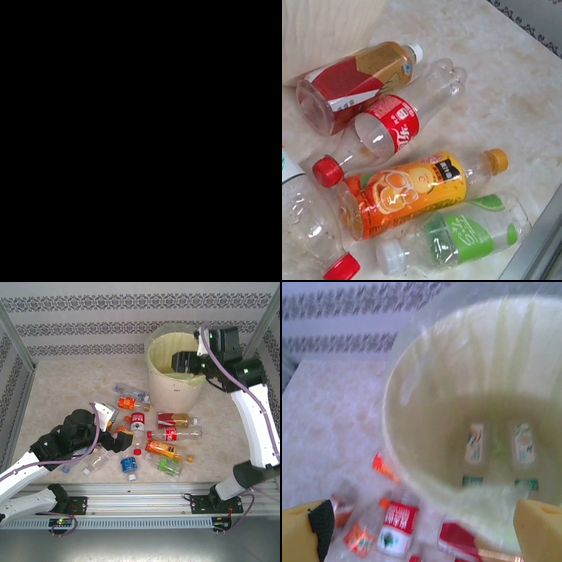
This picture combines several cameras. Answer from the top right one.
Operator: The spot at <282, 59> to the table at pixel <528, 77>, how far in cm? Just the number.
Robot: 40.4
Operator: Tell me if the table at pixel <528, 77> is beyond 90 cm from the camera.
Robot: nope
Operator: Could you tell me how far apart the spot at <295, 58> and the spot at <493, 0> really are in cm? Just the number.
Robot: 52.8
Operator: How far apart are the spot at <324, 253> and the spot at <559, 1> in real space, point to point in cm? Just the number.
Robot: 62.9
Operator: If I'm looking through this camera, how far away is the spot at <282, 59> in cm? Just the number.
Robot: 38.0
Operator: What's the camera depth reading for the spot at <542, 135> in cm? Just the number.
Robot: 54.1
